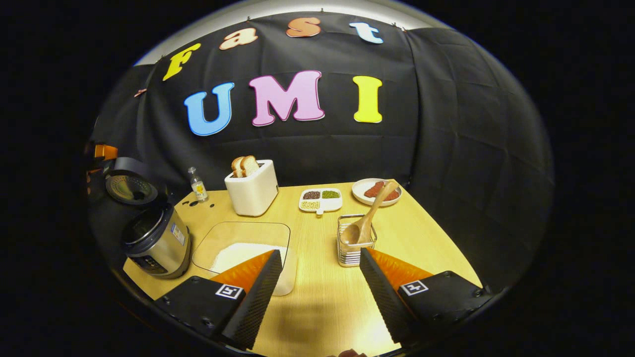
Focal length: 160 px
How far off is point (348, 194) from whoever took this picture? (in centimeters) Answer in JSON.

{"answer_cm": 63.2}

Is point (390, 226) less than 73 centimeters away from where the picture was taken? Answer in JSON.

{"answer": true}

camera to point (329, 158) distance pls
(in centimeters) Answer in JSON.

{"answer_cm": 81.3}

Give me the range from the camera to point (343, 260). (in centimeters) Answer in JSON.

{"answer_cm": 30.2}

